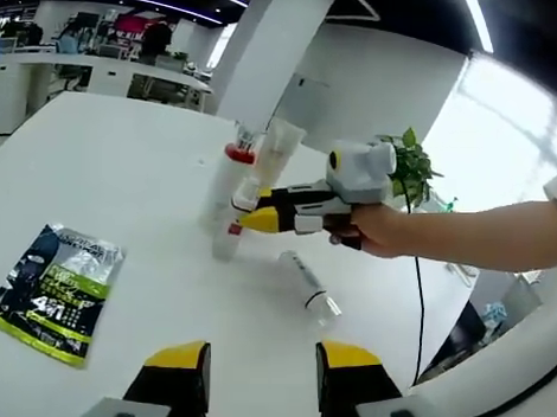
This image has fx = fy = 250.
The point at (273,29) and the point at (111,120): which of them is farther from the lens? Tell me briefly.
The point at (273,29) is deeper.
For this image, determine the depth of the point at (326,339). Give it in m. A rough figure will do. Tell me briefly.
Looks like 0.3 m.
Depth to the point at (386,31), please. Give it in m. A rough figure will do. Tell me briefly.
The camera is 2.4 m from the point at (386,31).
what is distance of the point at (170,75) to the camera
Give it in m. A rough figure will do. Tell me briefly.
Around 2.2 m.
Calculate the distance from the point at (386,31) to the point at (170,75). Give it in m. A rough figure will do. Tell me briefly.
About 2.7 m, straight-line.
